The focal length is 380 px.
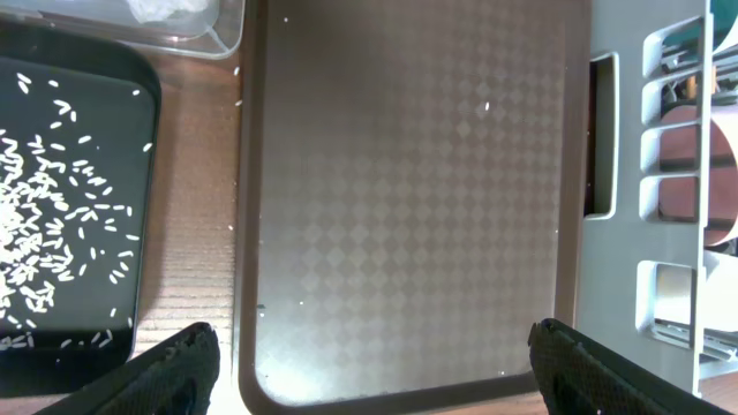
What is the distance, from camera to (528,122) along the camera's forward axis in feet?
1.102

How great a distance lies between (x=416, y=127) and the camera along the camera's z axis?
300mm

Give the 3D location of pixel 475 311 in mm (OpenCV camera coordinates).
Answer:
(89, 90, 323)

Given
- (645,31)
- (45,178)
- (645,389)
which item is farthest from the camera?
(645,31)

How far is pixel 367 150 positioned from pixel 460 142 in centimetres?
8.3

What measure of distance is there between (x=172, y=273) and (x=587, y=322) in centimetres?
35.6

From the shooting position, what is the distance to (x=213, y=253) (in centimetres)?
25.1

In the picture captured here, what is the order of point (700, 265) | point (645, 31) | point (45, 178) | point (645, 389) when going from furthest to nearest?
point (645, 31) → point (700, 265) → point (45, 178) → point (645, 389)

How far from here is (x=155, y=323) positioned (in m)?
0.239

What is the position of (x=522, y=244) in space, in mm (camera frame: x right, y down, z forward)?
(137, 33, 338)

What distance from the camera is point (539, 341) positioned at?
0.094 metres

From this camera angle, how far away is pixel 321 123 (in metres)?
0.274

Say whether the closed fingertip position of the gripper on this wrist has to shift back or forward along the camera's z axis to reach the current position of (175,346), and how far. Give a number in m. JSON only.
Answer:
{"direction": "back", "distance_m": 0.018}

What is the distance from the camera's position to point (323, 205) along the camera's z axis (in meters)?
0.275

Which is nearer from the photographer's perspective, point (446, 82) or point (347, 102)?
point (347, 102)

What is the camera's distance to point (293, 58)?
0.872ft

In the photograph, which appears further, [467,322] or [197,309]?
[467,322]

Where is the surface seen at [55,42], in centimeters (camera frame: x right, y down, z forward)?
(-17.1, -9.0, 20.0)

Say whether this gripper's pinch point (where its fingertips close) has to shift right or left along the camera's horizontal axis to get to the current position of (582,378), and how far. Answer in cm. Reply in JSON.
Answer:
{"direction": "right", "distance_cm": 4.3}

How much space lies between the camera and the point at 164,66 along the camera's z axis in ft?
0.779

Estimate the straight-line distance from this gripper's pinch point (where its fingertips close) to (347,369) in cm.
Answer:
21.0

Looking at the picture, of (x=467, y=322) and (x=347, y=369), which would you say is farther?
(x=467, y=322)

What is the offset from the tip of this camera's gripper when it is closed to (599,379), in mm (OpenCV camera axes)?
(43, -2, -26)

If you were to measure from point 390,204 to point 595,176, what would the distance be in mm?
204

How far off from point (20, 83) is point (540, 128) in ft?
1.238

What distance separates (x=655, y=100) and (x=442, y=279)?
0.750 ft

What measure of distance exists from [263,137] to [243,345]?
14.4 cm
